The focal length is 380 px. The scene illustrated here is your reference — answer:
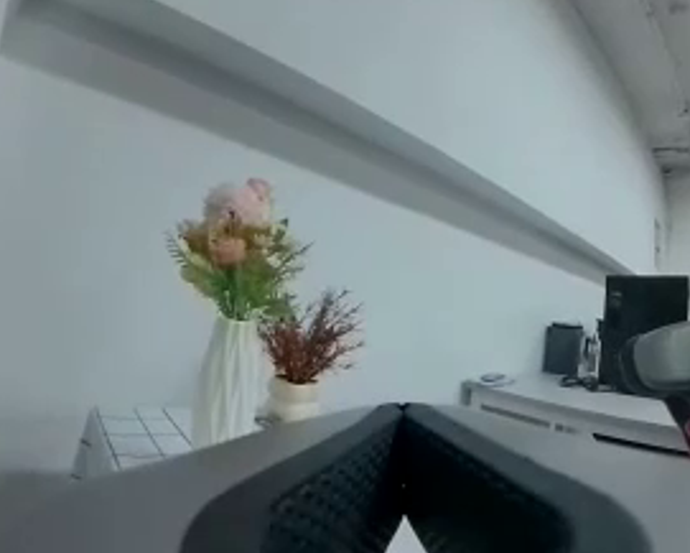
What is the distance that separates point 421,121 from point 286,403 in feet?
2.606

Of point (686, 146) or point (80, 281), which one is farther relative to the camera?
point (686, 146)

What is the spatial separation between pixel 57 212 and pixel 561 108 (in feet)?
6.635

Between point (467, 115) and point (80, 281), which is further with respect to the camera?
point (467, 115)

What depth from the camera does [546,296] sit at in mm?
1833

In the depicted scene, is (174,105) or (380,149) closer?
(174,105)

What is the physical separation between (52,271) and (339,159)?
73.4 centimetres

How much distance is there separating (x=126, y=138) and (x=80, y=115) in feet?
0.338

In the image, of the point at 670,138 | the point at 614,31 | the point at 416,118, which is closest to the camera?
the point at 416,118

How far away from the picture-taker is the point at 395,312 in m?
1.192

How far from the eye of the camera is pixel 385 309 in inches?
45.97

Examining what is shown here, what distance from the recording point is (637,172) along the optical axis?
8.752 feet

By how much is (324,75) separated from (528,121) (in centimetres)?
101.6

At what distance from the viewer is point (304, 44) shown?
76.6 centimetres

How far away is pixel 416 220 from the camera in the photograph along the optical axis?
1.227 metres

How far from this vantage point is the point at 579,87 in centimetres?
179.2

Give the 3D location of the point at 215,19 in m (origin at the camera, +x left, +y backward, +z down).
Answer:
(0.270, -0.645, -0.490)

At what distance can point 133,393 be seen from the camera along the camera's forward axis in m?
0.768

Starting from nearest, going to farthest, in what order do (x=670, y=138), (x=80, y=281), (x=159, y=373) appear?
(x=80, y=281) < (x=159, y=373) < (x=670, y=138)

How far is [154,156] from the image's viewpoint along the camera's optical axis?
0.758 metres

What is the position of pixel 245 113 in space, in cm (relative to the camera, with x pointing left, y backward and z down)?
(24.5, -86.4, -38.2)

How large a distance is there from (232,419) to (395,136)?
0.849 meters

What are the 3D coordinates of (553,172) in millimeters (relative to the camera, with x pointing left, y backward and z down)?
(-948, -1541, -465)
